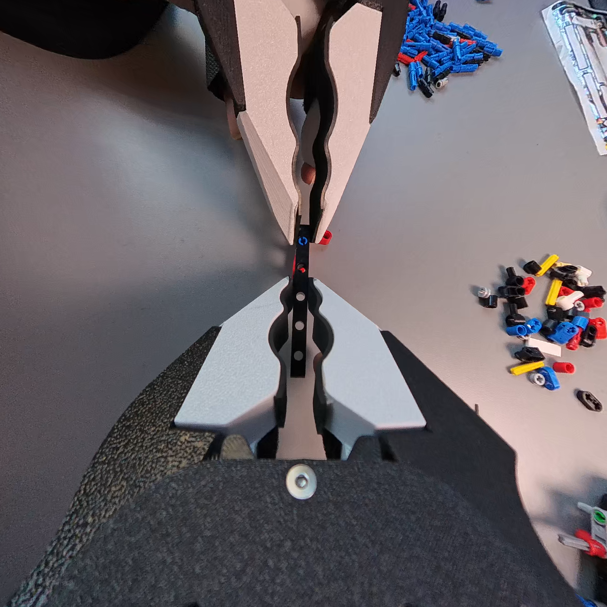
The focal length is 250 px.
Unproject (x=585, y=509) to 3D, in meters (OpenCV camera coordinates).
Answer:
(0.171, 0.125, 0.154)

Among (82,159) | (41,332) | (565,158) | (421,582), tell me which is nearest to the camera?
(421,582)

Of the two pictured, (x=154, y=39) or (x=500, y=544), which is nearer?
(x=500, y=544)

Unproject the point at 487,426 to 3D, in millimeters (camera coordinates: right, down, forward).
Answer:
(46, 31, 64)

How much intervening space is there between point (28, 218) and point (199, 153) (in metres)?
0.116

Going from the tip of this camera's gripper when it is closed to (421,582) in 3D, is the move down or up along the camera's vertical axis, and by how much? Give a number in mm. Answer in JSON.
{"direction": "down", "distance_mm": 56}

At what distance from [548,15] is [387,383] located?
0.411 m

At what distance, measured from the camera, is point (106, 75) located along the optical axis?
18.9cm

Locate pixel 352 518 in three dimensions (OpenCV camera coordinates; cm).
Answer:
(0.9, 3.8, 4.5)

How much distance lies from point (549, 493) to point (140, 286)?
0.291m

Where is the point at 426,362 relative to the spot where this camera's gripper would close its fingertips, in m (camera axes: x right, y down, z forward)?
(0.082, 0.054, 0.018)

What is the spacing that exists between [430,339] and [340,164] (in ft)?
0.411

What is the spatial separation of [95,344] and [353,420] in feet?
0.533

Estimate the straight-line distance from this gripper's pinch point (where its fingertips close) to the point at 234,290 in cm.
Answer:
4.8

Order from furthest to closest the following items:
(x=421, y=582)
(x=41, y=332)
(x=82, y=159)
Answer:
(x=82, y=159), (x=41, y=332), (x=421, y=582)

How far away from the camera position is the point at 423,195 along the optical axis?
19.7cm

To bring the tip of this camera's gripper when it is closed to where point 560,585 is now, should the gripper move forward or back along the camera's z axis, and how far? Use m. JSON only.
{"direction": "back", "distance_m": 0.112}

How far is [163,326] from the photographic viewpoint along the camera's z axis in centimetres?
15.9

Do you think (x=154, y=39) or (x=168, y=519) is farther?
(x=154, y=39)

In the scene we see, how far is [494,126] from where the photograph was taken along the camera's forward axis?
0.713ft

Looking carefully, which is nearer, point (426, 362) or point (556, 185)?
point (426, 362)

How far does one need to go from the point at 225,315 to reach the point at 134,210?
95 millimetres

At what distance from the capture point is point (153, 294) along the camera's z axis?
162 millimetres

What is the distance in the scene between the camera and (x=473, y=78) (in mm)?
226

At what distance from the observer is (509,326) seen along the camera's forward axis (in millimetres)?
180

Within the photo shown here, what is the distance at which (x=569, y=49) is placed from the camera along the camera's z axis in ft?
0.790

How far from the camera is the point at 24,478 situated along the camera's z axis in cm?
13.5
